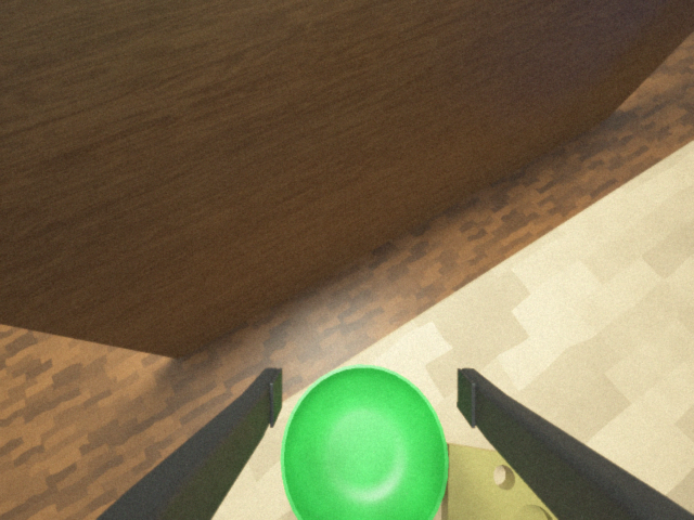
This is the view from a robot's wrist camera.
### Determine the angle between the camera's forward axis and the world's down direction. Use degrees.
23

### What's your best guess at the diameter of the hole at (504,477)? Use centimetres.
2

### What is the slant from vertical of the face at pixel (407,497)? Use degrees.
49

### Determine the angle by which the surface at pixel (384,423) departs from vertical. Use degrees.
90

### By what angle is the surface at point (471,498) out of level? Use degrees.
0

